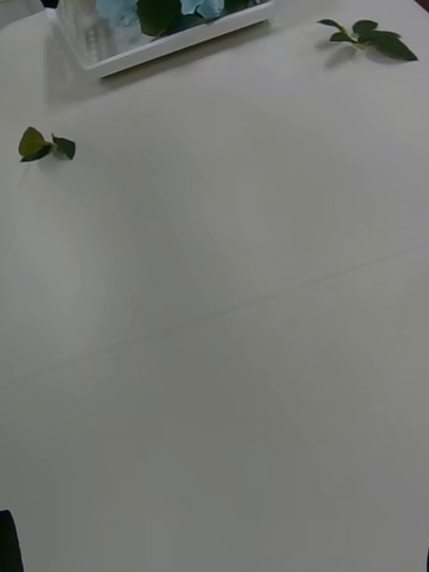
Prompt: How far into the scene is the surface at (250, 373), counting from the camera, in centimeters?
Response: 44.5 cm

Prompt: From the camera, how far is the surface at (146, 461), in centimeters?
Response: 42.1 cm

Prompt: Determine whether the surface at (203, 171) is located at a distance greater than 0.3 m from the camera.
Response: yes

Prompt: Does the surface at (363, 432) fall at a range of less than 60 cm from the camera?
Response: yes

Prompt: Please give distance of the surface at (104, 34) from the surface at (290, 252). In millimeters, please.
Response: 635 mm

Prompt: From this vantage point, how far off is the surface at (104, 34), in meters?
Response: 0.875 m

